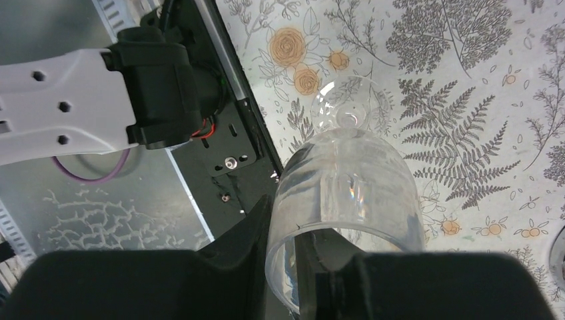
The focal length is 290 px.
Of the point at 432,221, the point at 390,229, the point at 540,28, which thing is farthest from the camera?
the point at 432,221

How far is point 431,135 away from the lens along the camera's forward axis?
0.297m

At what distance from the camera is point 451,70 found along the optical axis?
0.276m

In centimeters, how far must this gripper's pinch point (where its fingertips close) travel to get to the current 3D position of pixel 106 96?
12.8

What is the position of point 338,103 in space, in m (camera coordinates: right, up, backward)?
(0.057, 0.064, -0.308)

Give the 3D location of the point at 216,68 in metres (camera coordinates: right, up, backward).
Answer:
(-0.076, 0.105, -0.318)

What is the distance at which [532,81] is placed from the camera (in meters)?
0.264

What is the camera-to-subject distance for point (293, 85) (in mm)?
313

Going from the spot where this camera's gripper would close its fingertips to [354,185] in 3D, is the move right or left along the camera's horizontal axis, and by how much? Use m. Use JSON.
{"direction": "right", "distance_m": 0.026}

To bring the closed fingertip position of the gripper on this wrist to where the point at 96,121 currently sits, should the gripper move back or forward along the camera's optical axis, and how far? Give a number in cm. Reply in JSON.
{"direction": "forward", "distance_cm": 2.3}

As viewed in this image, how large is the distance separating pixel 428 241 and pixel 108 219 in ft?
1.440

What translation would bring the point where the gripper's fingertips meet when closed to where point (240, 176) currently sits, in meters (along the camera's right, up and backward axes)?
(-0.054, 0.002, -0.208)

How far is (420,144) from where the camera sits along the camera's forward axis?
0.302 meters

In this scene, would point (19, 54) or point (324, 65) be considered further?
point (19, 54)

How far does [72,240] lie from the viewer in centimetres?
45.6

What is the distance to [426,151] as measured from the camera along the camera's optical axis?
0.303 m

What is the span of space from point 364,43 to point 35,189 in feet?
1.704

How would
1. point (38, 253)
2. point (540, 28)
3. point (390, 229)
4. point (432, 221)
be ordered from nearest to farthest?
1. point (390, 229)
2. point (540, 28)
3. point (432, 221)
4. point (38, 253)

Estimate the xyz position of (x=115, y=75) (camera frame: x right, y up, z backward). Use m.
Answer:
(-0.107, 0.055, -0.180)

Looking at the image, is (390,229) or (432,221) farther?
(432,221)

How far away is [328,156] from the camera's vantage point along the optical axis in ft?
0.399

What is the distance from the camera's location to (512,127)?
278 millimetres

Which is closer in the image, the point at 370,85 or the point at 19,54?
the point at 370,85

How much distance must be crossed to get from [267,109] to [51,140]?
20.7cm

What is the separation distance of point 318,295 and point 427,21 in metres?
0.298

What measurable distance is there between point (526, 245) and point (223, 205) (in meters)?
0.347

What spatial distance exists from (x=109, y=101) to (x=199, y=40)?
168mm
